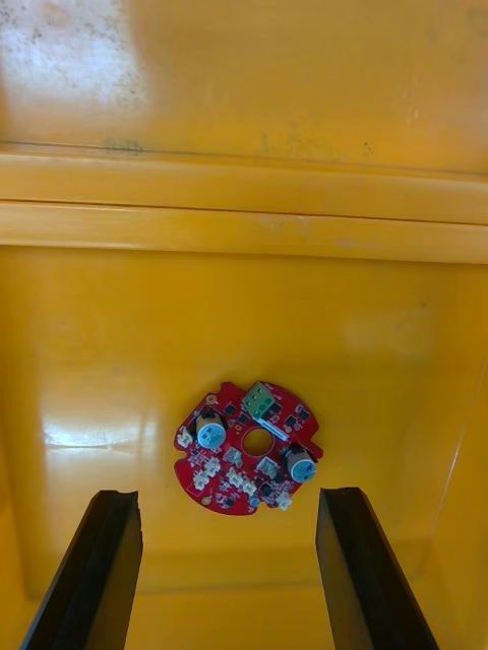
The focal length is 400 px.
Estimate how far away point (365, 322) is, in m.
0.233
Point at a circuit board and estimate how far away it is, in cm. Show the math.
Position in the image: (248, 448)
Opposite edges: (178, 448), (320, 448)
Apparent span = 320 - 178 = 142 px
Real span ≈ 9.1 cm
Distance from the camera = focal length · real span / apparent span = 400 · 9.1 / 142 = 25.6 cm
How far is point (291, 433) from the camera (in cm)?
24.9
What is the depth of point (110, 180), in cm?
13.5
